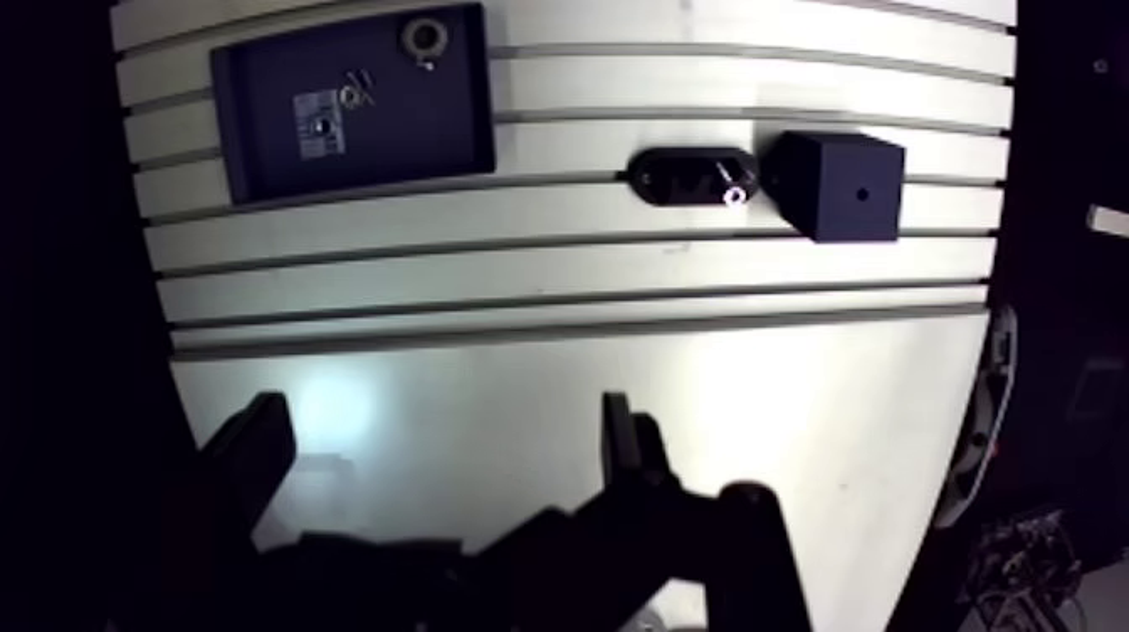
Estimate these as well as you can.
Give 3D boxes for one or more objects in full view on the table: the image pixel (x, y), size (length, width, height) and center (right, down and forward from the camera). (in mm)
1. dark blue box: [834, 187], [91, 78, 71], [207, -106, 464] mm

